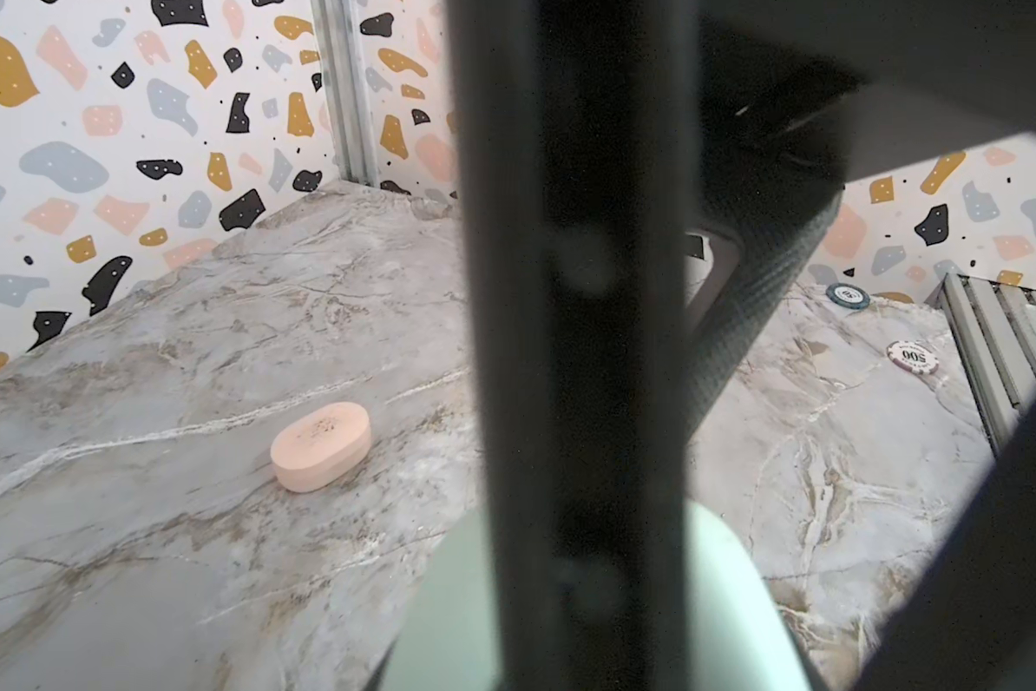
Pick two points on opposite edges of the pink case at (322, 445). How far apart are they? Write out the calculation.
Actual size ≈ 4.3 cm
Opposite edges: (306, 415), (339, 478)
Apparent size = √((339 − 306)² + (478 − 415)²) = 71 px
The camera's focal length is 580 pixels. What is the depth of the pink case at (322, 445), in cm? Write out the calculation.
Distance = focal length × actual size ÷ apparent size = 580 × 4.3 ÷ 71 = 35.1 cm
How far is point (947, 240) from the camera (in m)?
0.622
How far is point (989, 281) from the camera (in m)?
0.623
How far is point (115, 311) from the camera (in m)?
0.492
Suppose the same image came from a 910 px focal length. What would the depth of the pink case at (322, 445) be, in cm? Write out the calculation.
Distance = focal length × actual size ÷ apparent size = 910 × 4.3 ÷ 71 = 55.1 cm
